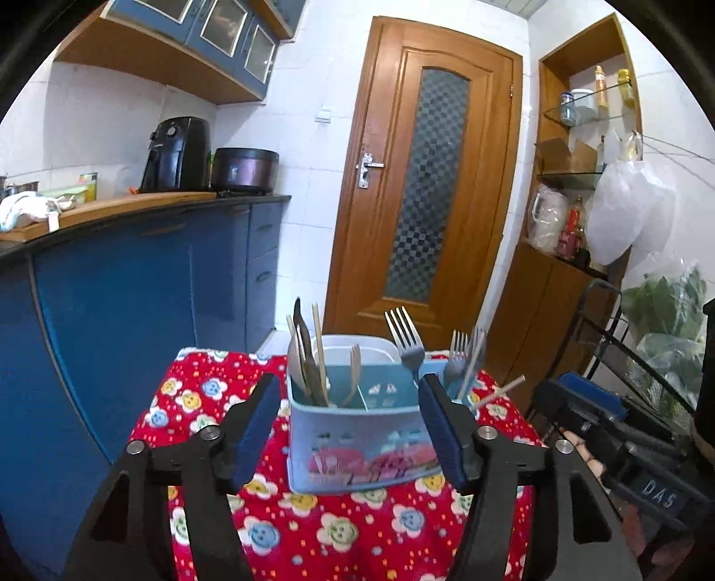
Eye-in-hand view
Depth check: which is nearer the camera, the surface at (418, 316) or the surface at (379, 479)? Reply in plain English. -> Pretty sure it's the surface at (379, 479).
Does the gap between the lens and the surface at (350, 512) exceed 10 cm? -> Yes
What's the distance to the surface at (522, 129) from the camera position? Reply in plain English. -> I'd estimate 103.9 cm.
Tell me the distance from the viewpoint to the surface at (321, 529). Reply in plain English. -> The depth is 19.4 cm.
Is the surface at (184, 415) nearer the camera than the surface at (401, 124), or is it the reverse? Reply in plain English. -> The surface at (184, 415), I think.
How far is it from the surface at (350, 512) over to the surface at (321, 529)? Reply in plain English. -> ~3.4 cm
